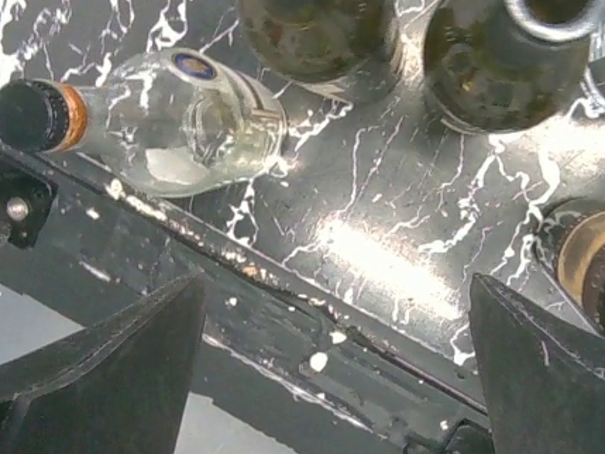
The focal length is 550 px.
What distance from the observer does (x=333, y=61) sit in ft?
0.817

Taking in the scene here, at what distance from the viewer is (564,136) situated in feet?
1.347

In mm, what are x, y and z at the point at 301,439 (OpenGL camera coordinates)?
(-1, -189, -496)

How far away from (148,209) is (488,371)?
1.370ft

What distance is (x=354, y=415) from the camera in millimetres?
485

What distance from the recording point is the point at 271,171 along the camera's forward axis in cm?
46.5

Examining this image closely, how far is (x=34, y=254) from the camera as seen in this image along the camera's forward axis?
0.527 meters

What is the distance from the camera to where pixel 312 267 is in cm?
47.0

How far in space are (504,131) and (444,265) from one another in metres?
0.211

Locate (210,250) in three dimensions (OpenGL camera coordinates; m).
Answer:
(-0.080, -0.020, -0.496)

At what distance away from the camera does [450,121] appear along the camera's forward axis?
0.311 metres

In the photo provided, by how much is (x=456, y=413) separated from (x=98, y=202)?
0.366 metres

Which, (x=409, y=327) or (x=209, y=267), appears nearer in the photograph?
(x=409, y=327)

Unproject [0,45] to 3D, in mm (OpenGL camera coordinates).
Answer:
(-266, 160, -500)

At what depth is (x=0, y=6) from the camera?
0.494 meters

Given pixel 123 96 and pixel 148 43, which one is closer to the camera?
pixel 123 96

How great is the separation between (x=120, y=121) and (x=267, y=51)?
7.6 centimetres

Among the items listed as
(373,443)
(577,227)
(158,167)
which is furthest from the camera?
(373,443)

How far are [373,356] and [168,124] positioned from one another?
0.921 feet

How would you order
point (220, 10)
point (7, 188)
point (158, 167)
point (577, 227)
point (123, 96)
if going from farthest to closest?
1. point (7, 188)
2. point (220, 10)
3. point (577, 227)
4. point (158, 167)
5. point (123, 96)

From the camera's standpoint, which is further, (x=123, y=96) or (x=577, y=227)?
(x=577, y=227)

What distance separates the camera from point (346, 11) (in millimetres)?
231

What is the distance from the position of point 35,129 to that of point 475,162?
318 millimetres
